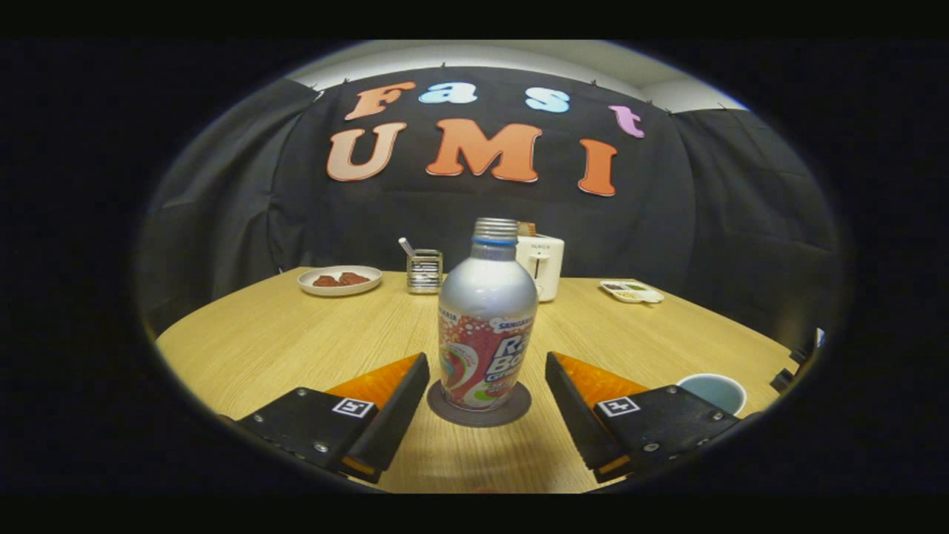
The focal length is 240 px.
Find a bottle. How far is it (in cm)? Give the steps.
Position in the image: (487, 326)
Edges: (438, 312), (535, 316)
Apparent size = sqrt((535 - 438)^2 + (316 - 312)^2) = 97 px
True size: about 6.1 cm
Distance = focal length * true size / apparent size = 240 * 6.1 / 97 = 15.1 cm
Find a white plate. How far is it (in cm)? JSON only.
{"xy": [339, 279], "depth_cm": 50.3}
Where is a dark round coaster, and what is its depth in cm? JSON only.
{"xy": [478, 415], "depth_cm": 16.7}
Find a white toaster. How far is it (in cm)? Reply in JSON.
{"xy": [545, 263], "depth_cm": 46.8}
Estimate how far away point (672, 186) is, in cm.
69.7
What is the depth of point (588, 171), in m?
0.72
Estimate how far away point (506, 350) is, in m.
0.15
